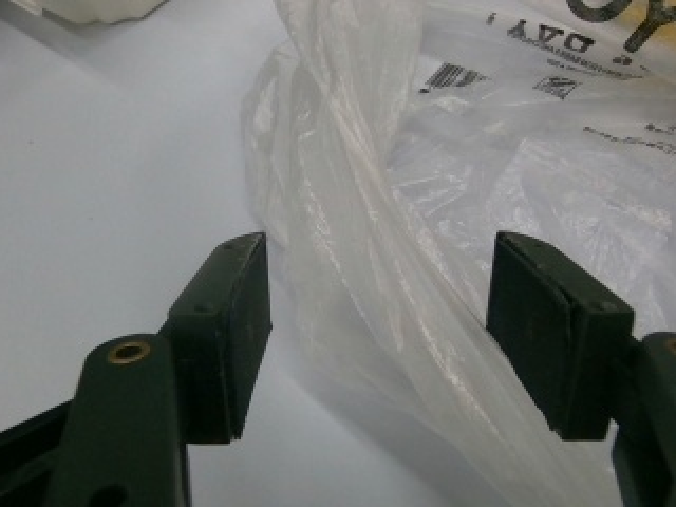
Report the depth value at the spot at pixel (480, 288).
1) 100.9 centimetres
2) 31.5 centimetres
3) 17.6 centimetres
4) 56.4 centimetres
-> 3
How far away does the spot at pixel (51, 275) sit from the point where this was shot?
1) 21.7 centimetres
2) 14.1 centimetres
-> 1
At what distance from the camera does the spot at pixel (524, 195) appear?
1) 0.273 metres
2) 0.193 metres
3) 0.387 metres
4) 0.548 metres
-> 2
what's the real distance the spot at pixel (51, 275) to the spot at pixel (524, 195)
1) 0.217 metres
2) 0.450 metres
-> 1
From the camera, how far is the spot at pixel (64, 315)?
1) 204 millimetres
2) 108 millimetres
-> 1
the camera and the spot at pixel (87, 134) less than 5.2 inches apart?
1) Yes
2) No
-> 2
